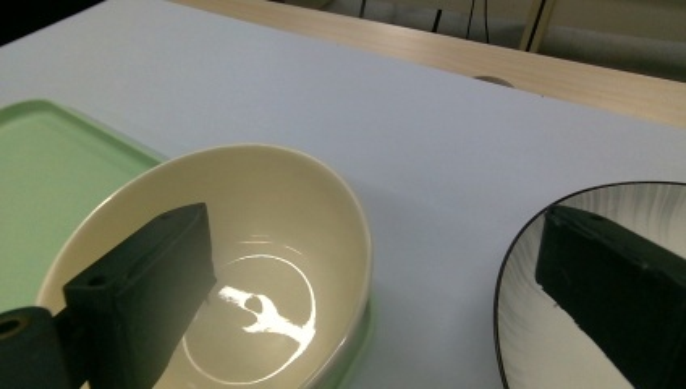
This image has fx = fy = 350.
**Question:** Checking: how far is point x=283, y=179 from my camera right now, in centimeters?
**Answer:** 17 cm

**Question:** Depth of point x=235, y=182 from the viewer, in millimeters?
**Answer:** 173 mm

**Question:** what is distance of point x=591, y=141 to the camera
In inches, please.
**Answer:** 9 in

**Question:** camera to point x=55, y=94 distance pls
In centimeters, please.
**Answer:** 34 cm

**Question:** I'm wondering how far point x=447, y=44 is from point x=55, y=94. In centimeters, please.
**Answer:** 40 cm

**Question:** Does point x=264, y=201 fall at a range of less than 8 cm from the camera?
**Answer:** no

